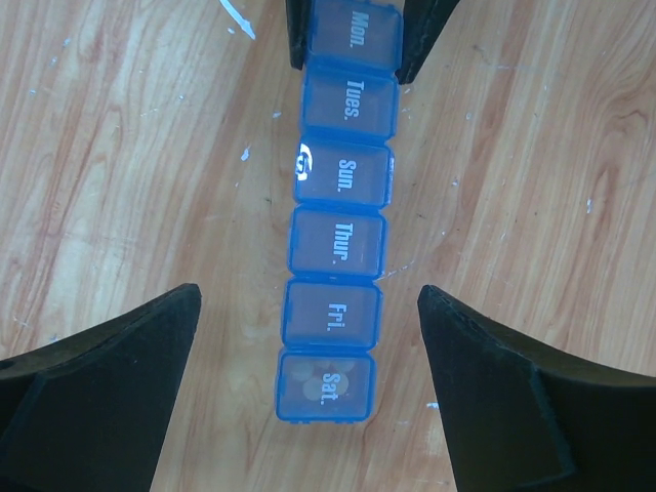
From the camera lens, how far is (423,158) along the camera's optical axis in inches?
8.84

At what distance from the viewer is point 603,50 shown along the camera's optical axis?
24.8cm

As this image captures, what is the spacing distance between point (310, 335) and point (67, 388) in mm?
88

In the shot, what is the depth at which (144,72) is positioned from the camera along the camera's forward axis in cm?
18.8

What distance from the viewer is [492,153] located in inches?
9.25

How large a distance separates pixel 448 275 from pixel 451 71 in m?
0.117

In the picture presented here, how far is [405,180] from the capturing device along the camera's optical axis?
0.223 meters

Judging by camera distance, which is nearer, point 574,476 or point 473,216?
point 574,476

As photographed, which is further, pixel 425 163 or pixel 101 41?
pixel 425 163

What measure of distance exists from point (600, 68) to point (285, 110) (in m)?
0.203

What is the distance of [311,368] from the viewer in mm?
150

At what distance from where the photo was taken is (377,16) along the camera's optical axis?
0.158m

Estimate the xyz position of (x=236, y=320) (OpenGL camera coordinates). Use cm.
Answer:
(-4.6, -4.0, -20.7)

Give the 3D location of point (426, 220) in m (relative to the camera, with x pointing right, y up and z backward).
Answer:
(0.058, 0.013, -0.228)

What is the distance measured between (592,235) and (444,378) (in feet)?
0.659

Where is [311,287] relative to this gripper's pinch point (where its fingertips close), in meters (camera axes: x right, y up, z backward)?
(0.001, 0.003, -0.002)

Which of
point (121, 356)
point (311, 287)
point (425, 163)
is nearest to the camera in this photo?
point (121, 356)

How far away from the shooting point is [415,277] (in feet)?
0.751

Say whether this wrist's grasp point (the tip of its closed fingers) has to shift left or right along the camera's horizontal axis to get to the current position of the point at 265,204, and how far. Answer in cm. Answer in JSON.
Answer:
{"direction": "left", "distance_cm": 2.4}

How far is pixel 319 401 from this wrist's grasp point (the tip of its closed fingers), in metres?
0.041

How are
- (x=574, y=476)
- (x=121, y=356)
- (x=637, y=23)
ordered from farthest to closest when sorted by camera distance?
(x=637, y=23) → (x=121, y=356) → (x=574, y=476)

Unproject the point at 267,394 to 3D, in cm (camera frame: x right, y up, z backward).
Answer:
(-3.1, -8.1, -21.4)

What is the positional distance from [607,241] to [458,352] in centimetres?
21.7

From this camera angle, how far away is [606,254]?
0.261 meters

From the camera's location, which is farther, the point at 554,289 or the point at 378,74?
the point at 554,289

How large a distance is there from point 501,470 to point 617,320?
9.65 inches

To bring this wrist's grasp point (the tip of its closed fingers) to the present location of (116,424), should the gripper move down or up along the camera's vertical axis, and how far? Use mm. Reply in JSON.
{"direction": "down", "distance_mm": 22}
